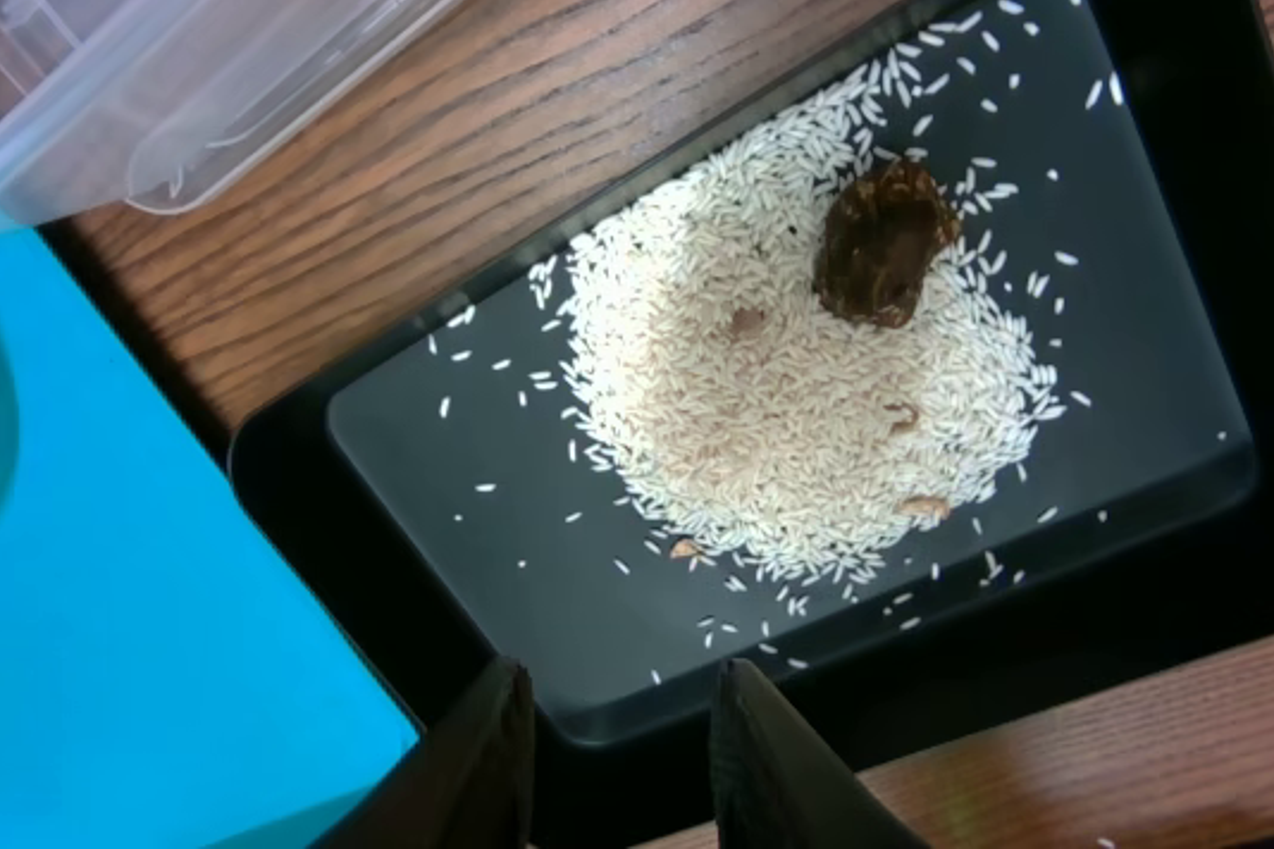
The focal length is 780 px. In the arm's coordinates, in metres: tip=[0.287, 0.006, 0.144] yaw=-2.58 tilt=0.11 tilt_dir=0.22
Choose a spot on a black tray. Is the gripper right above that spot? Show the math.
Black tray: pixel (1222, 566)
Going straight down, the gripper lands at: (670, 348)
Offset right in the picture ~ 0.162 m
Offset up in the picture ~ -0.056 m
Picture right, in the arm's axes = (cos(yaw), sin(yaw)) = (cos(-2.58), sin(-2.58)) = (-0.846, -0.533)
Picture up, in the arm's axes = (-sin(yaw), cos(yaw)) = (0.533, -0.846)
Move = offset right * picture right + offset up * picture up = 0.162 * (-0.846, -0.533) + (-0.056) * (0.533, -0.846) = (-0.167, -0.039) m
New position = tip + move = (0.287, 0.006) + (-0.167, -0.039) = (0.120, -0.033) m
Distance to move = sqrt((-0.167)**2 + (-0.039)**2) = 0.171 m
Lined up (within 0.02 m)? 0.171 >= 0.02, so no
